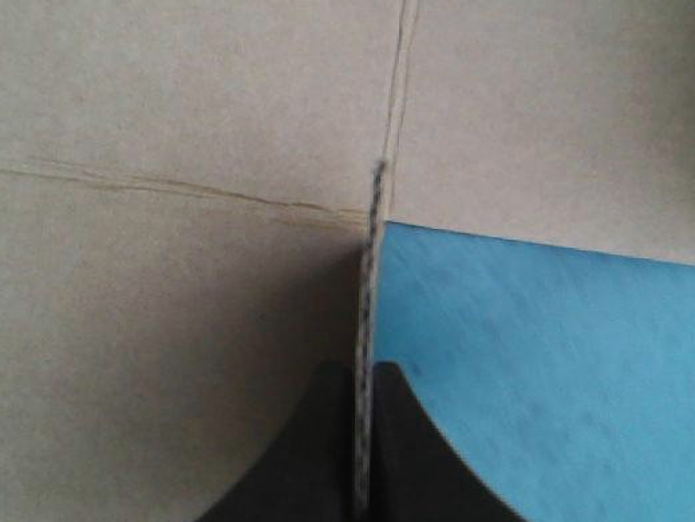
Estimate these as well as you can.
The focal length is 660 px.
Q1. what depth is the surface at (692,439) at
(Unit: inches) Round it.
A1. ~7 inches.

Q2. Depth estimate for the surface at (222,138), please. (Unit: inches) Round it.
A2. ~6 inches.

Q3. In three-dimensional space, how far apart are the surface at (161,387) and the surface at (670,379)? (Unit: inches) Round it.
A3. ~5 inches.

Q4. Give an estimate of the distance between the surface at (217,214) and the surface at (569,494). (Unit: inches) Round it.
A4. ~5 inches.

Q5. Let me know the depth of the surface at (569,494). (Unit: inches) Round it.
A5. ~7 inches.

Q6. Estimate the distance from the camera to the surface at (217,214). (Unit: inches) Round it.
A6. ~7 inches.

